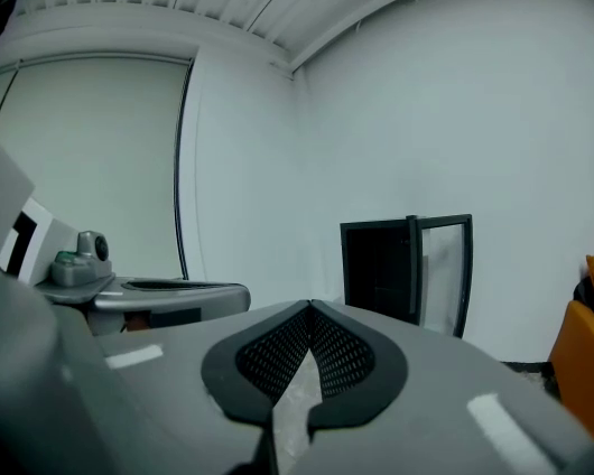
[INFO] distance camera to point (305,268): 151 cm.
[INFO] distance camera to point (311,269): 155 cm.
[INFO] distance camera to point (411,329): 7 cm.
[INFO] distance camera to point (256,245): 125 cm.
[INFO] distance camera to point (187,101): 90 cm.
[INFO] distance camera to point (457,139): 62 cm.
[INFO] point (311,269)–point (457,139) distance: 148 cm.
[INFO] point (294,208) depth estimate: 145 cm.
